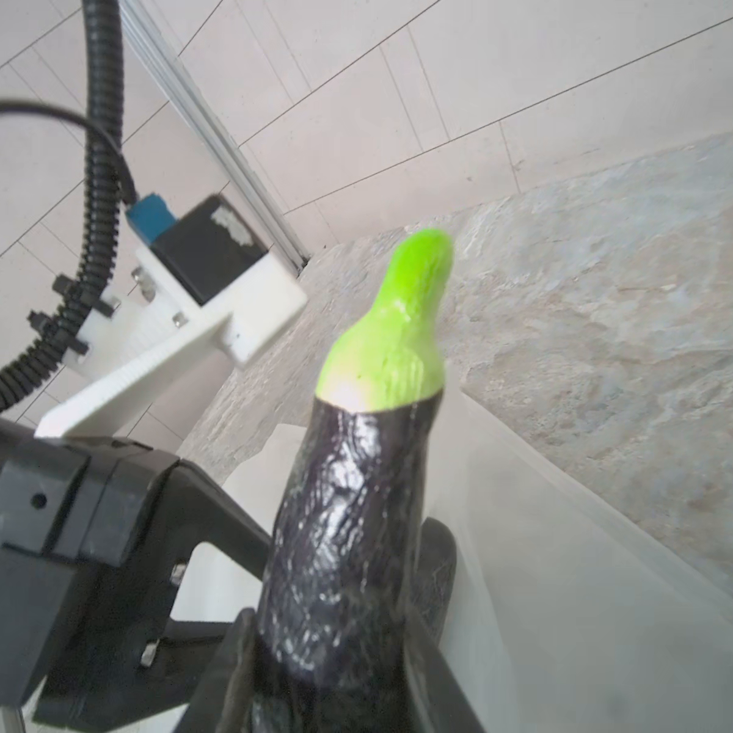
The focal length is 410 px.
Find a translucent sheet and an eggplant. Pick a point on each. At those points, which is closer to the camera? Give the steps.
Translucent sheet: at (628, 637), depth ≈ 19.8 cm
Eggplant: at (335, 597), depth ≈ 6.9 cm
Comparison: 6.9 < 19.8
Closer: eggplant
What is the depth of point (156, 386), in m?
0.136
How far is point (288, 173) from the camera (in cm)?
66.3
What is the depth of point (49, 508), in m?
0.096
